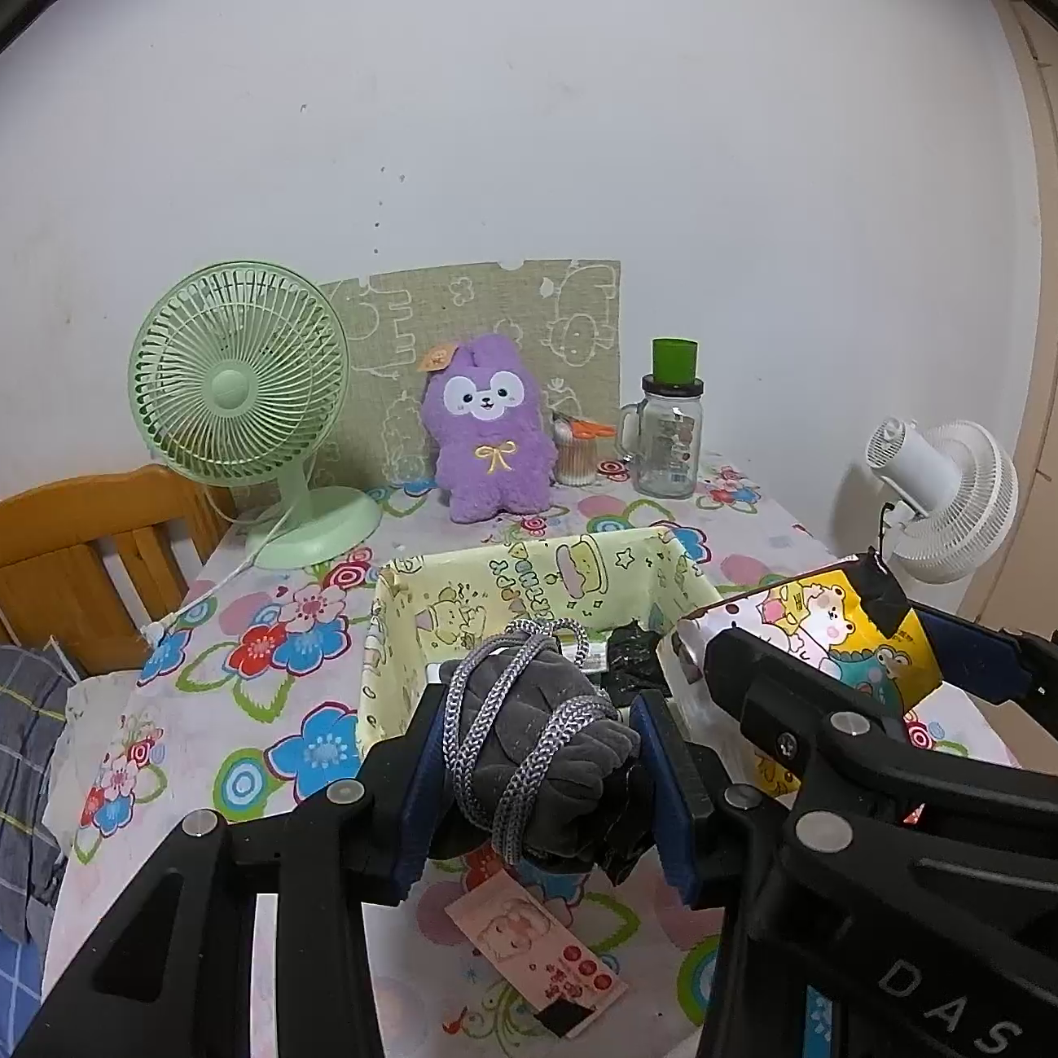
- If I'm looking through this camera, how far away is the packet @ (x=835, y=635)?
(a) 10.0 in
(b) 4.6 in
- b
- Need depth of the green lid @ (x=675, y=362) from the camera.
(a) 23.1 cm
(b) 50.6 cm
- b
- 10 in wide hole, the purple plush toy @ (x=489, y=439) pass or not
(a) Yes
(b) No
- a
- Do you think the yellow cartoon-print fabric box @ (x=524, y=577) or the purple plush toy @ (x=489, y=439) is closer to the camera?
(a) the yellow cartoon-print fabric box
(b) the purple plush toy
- a
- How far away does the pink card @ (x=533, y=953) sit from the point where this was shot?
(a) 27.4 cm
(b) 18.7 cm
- b
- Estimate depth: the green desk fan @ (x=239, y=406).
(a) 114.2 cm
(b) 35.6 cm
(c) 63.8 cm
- b
